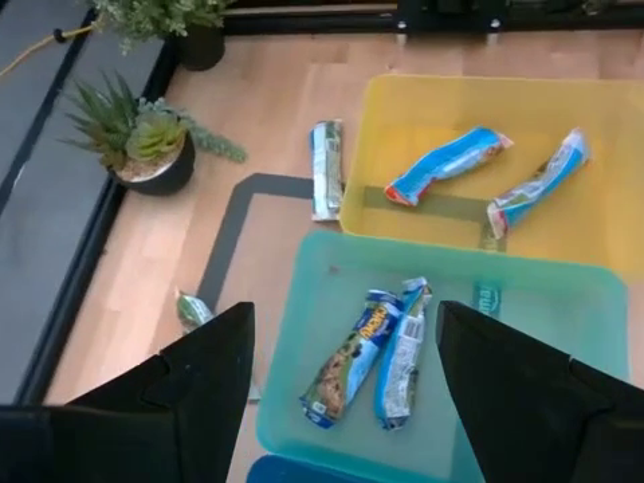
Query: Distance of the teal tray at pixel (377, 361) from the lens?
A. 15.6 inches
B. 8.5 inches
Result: A
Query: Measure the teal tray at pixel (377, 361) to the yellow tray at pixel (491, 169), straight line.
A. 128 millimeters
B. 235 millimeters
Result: B
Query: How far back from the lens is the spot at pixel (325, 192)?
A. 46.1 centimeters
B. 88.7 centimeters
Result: A
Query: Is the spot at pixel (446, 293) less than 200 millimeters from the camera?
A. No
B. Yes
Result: A
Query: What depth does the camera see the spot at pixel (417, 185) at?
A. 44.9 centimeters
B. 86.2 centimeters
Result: A
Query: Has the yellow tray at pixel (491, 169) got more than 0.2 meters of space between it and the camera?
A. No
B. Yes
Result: B
